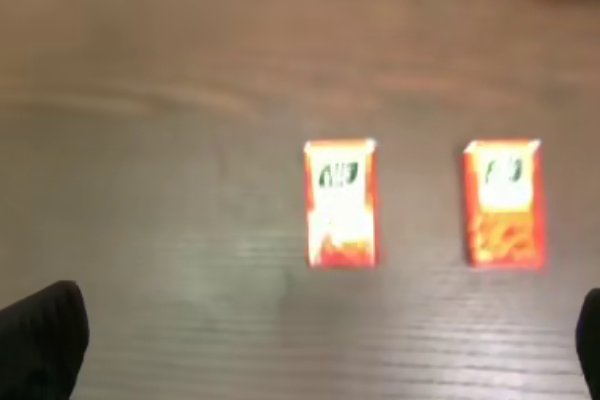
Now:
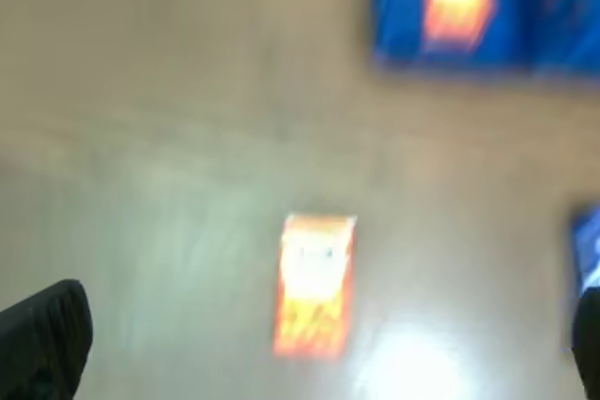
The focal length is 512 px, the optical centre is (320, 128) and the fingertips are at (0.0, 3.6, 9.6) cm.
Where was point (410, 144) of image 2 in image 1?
[576, 65]
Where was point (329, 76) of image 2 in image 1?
[487, 4]
